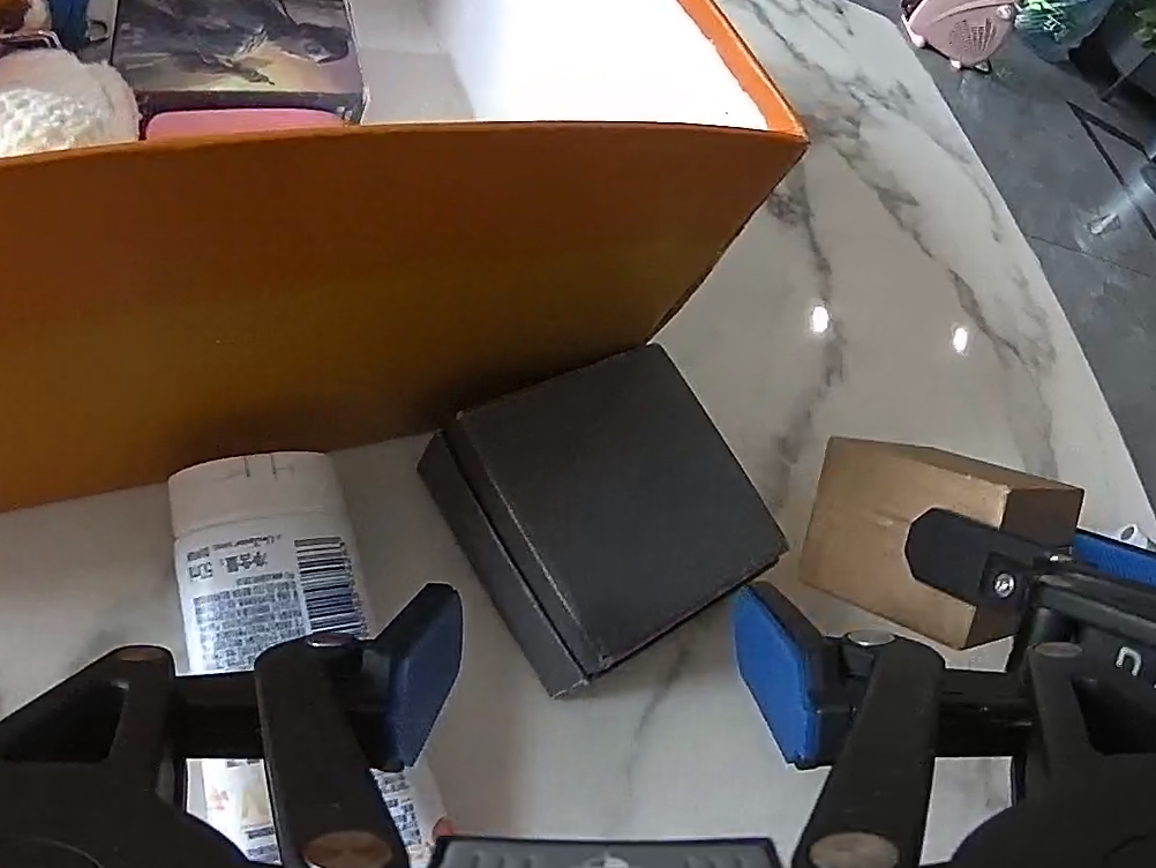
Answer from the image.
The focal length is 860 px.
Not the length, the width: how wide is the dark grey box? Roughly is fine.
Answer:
~72mm
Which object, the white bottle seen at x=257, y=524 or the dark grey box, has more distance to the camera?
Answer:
the dark grey box
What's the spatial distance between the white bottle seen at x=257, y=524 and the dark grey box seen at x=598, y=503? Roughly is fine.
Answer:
~77mm
